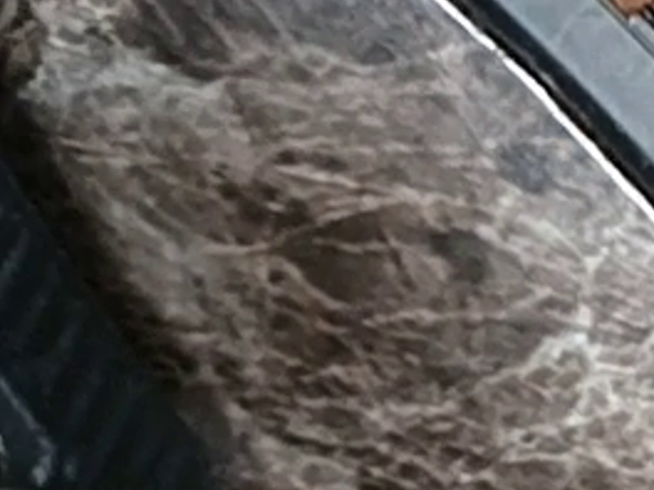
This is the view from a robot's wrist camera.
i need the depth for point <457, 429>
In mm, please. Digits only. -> 88
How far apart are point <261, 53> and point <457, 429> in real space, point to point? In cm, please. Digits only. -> 4.4
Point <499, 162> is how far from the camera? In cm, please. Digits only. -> 8.4
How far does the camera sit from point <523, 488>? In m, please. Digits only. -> 0.088
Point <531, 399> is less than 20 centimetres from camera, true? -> Yes
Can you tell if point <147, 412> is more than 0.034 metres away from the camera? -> Yes
